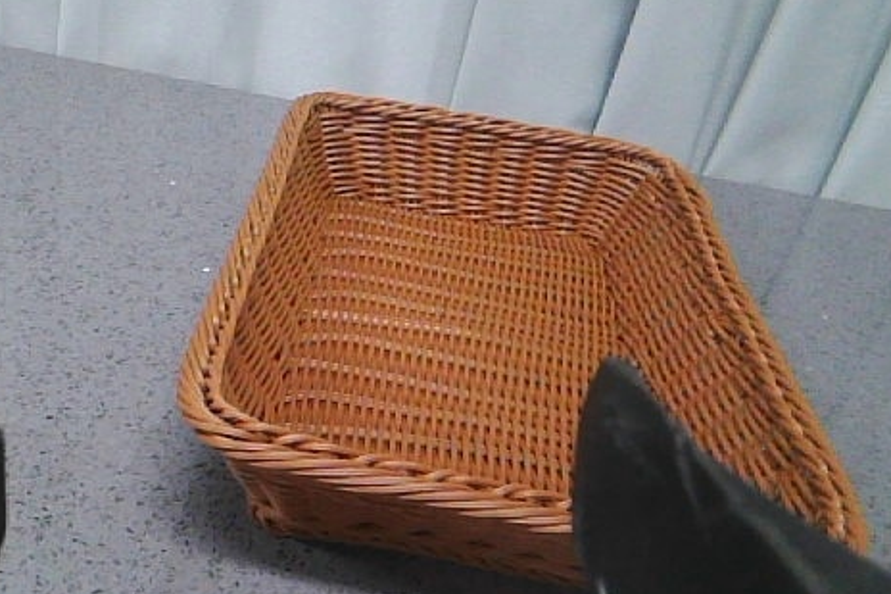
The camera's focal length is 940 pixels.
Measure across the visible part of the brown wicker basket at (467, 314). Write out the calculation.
Real size: about 24.6 cm
Edges: (212, 294), (807, 399)
Size in the image = sqrt((807 - 212)^2 + (399 - 294)^2) = 604 px
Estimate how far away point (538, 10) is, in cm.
69.6
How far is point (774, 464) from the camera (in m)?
0.370
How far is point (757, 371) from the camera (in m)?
0.404
